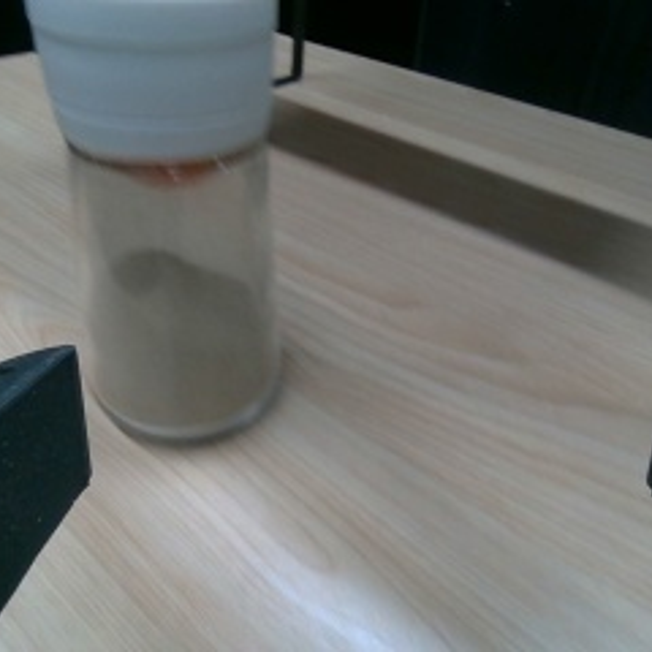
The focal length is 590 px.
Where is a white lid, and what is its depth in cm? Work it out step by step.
Location: (156, 63)
Edges: (47, 80), (270, 80)
Size in pixels = 270 - 47 = 223 px
Physical size ≈ 5.6 cm
Distance from the camera = focal length · physical size / size in pixels = 590 · 5.6 / 223 = 14.8 cm
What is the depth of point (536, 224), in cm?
34.2
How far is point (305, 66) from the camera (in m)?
0.57
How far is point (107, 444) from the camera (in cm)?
20.2
